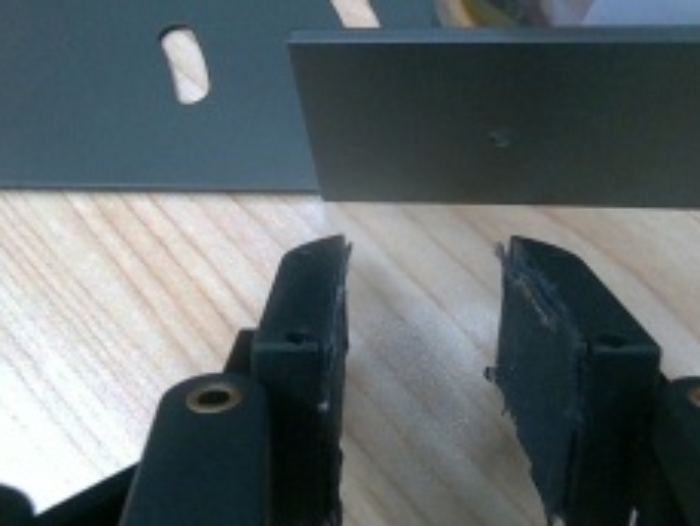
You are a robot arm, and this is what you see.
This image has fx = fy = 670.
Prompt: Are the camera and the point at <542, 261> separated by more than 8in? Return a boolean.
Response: false

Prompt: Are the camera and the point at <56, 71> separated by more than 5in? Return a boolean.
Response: true

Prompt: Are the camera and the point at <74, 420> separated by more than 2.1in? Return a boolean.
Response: true

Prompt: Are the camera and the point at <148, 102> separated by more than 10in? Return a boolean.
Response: false

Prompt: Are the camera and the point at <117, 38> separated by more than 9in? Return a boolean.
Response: false

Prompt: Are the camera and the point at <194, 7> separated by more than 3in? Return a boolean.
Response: true

